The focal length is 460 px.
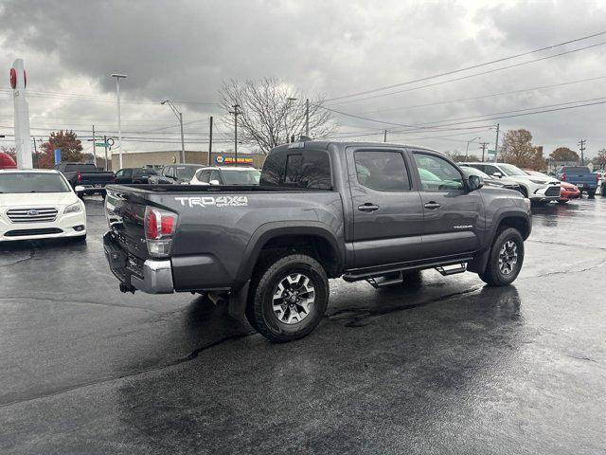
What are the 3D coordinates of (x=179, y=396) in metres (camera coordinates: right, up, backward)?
(-0.89, -1.22, -3.32)

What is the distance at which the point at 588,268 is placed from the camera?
7738 millimetres

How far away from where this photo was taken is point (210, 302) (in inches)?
221

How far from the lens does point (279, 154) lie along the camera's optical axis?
567 centimetres

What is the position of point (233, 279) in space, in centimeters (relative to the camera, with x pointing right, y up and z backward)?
(-61, -46, -406)

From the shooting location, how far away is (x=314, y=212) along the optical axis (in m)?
4.43

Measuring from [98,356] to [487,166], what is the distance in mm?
18274

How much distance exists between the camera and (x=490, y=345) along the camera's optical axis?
14.1ft

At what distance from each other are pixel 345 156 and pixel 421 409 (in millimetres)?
2624

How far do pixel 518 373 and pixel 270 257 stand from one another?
2.34m

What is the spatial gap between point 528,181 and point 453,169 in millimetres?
14729

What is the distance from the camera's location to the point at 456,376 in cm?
364

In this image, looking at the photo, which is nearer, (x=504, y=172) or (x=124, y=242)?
(x=124, y=242)

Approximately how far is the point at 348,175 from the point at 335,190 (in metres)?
0.23

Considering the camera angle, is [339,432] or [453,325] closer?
[339,432]

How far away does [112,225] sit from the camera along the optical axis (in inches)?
190

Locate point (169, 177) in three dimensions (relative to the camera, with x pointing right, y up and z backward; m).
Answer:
(-5.53, 2.07, -19.12)

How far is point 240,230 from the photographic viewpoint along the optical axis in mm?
4023

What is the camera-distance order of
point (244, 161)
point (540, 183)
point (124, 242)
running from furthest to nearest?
1. point (244, 161)
2. point (540, 183)
3. point (124, 242)

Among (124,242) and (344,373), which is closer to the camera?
(344,373)

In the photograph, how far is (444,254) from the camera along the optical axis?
5.65 metres

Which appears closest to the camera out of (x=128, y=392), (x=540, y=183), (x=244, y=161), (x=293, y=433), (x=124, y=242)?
(x=293, y=433)

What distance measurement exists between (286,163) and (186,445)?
11.5 ft
